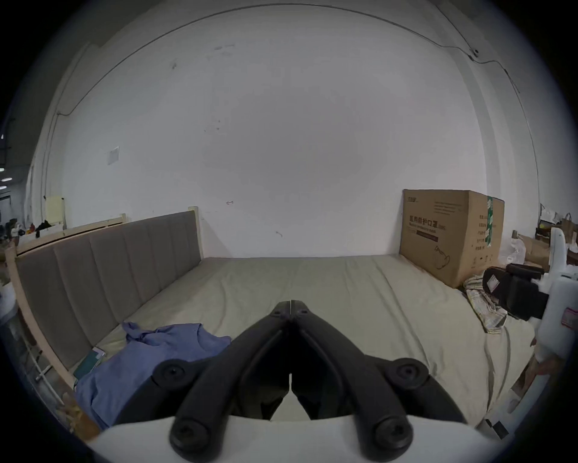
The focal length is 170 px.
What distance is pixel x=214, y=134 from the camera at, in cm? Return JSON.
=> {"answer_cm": 100.4}
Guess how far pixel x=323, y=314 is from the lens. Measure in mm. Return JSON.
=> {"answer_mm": 557}
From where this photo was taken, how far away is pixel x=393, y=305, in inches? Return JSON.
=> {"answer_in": 21.9}
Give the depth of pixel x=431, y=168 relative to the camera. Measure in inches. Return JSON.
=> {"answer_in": 40.0}
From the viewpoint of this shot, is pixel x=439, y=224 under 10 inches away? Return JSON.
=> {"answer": false}
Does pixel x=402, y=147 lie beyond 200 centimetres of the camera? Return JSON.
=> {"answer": false}
